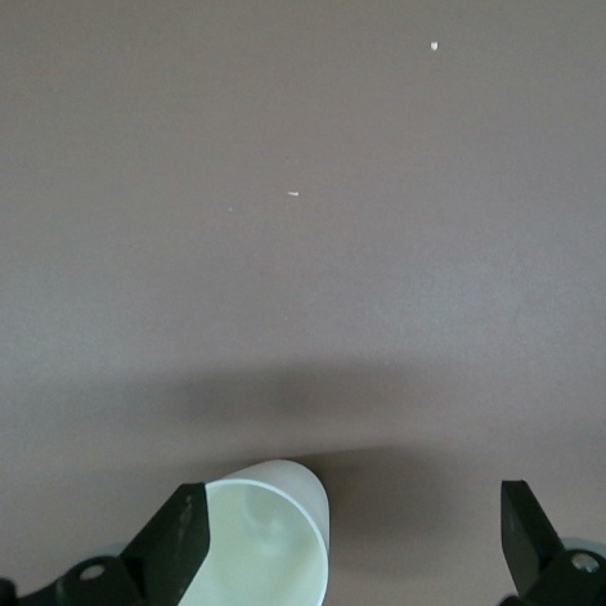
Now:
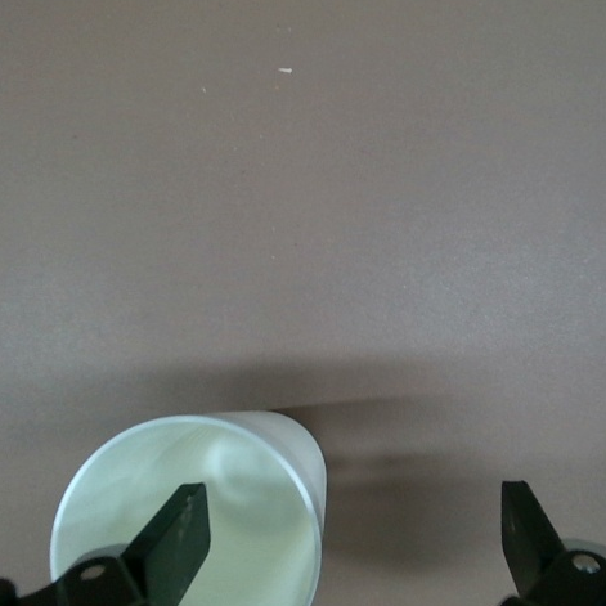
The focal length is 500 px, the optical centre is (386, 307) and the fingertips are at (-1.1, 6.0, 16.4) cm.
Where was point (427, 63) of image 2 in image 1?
[403, 186]
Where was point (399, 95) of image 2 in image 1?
[382, 211]
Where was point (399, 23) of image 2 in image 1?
[381, 155]
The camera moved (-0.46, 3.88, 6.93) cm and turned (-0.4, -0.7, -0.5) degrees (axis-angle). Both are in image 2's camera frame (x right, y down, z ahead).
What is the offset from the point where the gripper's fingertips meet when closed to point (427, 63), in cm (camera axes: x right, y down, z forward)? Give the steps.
Match in image 1: (403, 186)
Lens distortion: small
Corrected for the turn = (403, 186) rotated by (0.4, 0.7, 0.5) degrees = (410, 182)
Parallax in y = 182 - 63 = 119 px
Pixels from centre = 182 - 307 = -125 px
Depth = (focal length * move down - pixels from centre * move ahead) / parallax = (500 * 3.88 - (-125) * 6.93) / 119 = (1940 - (-866.25)) / 119 = 2806.25 / 119 = 23.6 cm
Right of the camera = (x - centre x) * depth / focal length = (427 - 386) * 23.6 / 500 = 1.9 cm
Down from the camera = (y - centre y) * depth / focal length = (63 - 307) * 23.6 / 500 = -11.5 cm
Offset = (right, down, depth) - fingertips = (1.9, -11.5, 23.6) - (-1.1, 6.0, 16.4) = (3.0, -17.5, 7.2) cm
Between the fingers? no
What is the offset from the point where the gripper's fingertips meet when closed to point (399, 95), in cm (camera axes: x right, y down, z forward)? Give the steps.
Match in image 1: (382, 211)
Lens distortion: small
Corrected for the turn = (382, 211) rotated by (0.4, 0.7, 0.5) degrees = (389, 207)
Parallax in y = 207 - 95 = 112 px
Pixels from centre = 207 - 307 = -100 px
Depth = (focal length * move down - pixels from centre * move ahead) / parallax = (500 * 3.88 - (-100) * 6.93) / 112 = (1940 - (-693)) / 112 = 2633 / 112 = 23.5 cm
Right of the camera = (x - centre x) * depth / focal length = (399 - 386) * 23.5 / 500 = 0.6 cm
Down from the camera = (y - centre y) * depth / focal length = (95 - 307) * 23.5 / 500 = -10.0 cm
Offset = (right, down, depth) - fingertips = (0.6, -10.0, 23.5) - (-1.1, 6.0, 16.4) = (1.7, -16.0, 7.1) cm
Between the fingers? no
